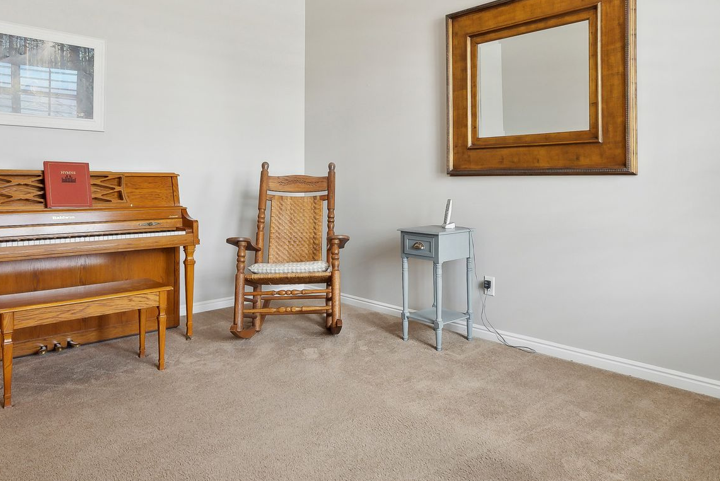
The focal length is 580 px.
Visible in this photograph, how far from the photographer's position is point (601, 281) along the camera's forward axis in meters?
3.05

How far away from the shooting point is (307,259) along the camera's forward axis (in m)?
4.37

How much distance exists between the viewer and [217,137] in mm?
4421

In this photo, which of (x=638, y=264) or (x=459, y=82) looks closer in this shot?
(x=638, y=264)

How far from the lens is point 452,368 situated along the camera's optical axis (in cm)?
313

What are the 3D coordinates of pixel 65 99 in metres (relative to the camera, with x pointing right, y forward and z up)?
(-1.83, 3.69, 0.90)

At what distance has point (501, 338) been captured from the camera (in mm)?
3570

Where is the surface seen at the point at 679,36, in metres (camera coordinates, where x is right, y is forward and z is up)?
(1.56, 2.60, 1.00)

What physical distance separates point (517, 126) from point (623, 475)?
6.70ft

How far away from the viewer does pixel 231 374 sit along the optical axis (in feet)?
10.3

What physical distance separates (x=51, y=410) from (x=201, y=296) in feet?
5.92

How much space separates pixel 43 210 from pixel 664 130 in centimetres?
329

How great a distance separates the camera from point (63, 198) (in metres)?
3.35

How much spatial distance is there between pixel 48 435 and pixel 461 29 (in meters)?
3.06

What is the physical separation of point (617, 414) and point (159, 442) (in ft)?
6.14

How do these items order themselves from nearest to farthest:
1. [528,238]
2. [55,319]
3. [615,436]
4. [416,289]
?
[615,436], [55,319], [528,238], [416,289]

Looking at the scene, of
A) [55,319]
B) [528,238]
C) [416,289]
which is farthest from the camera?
[416,289]

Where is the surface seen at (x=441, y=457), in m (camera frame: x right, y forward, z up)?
(0.31, 2.16, -0.78)

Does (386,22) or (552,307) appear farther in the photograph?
(386,22)

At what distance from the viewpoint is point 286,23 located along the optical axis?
4715mm

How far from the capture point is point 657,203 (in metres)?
2.77

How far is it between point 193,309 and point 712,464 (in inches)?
134

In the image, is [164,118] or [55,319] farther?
[164,118]
